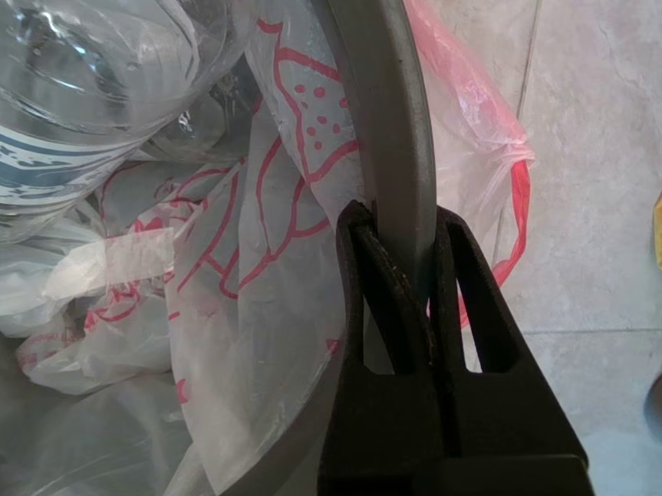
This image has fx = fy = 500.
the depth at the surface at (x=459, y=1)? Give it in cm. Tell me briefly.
From where the picture was taken, the surface at (x=459, y=1) is about 34.8 cm away.
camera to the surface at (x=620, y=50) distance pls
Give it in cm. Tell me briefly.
The distance between the lens and the surface at (x=620, y=50) is 37.1 cm.
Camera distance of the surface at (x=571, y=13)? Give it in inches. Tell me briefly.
In camera coordinates, the surface at (x=571, y=13) has a depth of 14.1 in.
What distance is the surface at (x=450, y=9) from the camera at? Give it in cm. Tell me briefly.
From where the picture was taken, the surface at (x=450, y=9) is about 35.0 cm away.
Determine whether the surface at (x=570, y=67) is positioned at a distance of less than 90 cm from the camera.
Yes
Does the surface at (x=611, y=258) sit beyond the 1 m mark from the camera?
No
